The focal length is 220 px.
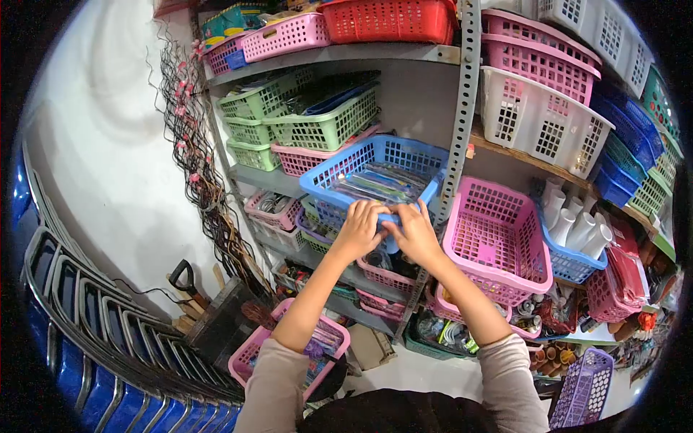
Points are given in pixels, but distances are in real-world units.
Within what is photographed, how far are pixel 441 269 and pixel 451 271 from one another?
0.81 inches

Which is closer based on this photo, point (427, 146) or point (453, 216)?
point (453, 216)

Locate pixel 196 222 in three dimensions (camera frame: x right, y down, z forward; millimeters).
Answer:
(-722, 36, 849)

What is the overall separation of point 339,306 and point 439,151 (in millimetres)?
1123

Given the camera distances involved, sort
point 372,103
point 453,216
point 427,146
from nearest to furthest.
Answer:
1. point 453,216
2. point 427,146
3. point 372,103

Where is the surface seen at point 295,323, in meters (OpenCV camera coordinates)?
(-0.113, 0.218, 0.393)

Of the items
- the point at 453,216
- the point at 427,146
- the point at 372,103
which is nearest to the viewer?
the point at 453,216

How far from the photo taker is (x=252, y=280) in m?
1.241

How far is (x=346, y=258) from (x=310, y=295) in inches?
4.06

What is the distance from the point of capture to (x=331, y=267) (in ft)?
1.351

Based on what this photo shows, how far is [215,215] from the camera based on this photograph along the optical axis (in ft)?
3.032

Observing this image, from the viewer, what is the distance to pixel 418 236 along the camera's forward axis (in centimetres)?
36.8

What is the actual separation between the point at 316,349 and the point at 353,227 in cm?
47.6

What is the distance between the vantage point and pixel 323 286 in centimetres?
40.9

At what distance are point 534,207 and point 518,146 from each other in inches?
13.90

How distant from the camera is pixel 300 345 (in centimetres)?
38.6

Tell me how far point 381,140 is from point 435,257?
20.83 inches

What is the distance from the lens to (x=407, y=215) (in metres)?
0.377

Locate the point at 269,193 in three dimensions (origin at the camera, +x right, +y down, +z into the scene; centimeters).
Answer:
(-43.4, -10.8, 110.7)

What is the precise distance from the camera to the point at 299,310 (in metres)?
0.400

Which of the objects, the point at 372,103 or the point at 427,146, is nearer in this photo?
the point at 427,146

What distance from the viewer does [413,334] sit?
1.133m
